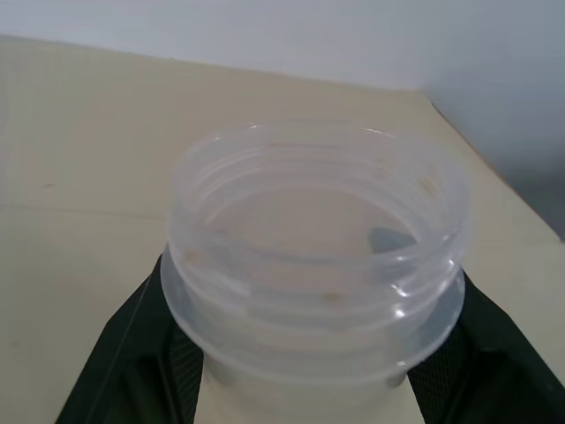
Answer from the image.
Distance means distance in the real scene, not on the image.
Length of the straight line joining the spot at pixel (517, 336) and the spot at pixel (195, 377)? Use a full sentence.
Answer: As the crow flies, the spot at pixel (517, 336) to the spot at pixel (195, 377) is 0.062 metres.
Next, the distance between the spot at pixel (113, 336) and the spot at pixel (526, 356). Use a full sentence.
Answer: The direct distance between the spot at pixel (113, 336) and the spot at pixel (526, 356) works out to 0.072 metres.
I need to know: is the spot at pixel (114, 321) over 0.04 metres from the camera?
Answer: yes
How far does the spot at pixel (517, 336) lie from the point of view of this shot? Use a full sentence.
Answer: The spot at pixel (517, 336) is at a depth of 0.063 metres.
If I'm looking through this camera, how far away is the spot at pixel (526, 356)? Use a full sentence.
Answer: By my estimate, the spot at pixel (526, 356) is 0.061 metres from the camera.
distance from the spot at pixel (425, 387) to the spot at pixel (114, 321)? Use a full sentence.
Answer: The spot at pixel (114, 321) lies at a distance from the spot at pixel (425, 387) of about 0.063 metres.
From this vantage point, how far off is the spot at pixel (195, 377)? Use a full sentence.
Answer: In this image, the depth of the spot at pixel (195, 377) is roughly 0.070 metres.
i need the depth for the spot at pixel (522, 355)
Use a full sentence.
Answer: The spot at pixel (522, 355) is at a depth of 0.061 metres.
